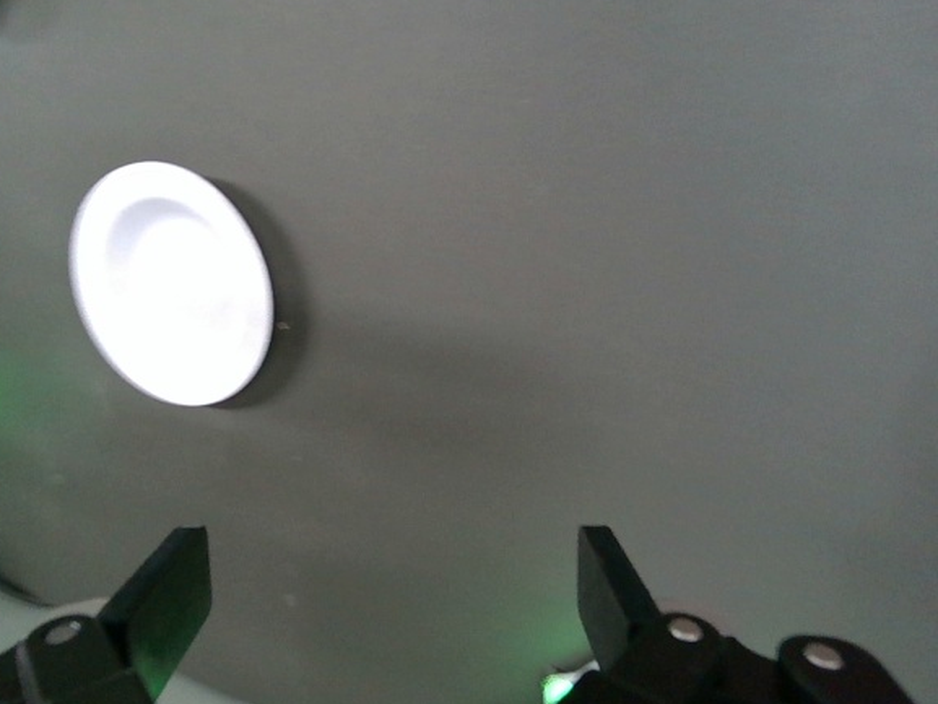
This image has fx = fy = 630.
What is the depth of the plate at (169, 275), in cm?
54.8
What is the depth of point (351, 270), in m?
0.520
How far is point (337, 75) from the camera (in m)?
0.480
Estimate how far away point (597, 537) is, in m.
0.137
